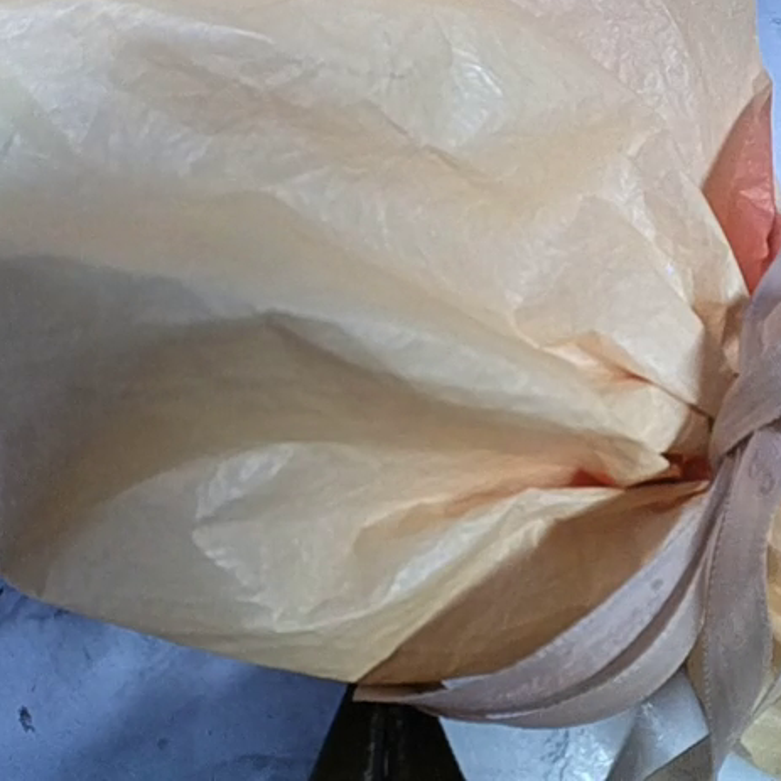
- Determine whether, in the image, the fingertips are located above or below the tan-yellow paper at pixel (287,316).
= below
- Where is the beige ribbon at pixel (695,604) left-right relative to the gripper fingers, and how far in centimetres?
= right 4.1
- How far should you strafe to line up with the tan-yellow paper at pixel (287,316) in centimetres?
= left 0.9
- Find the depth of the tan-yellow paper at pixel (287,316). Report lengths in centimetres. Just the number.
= 5.0
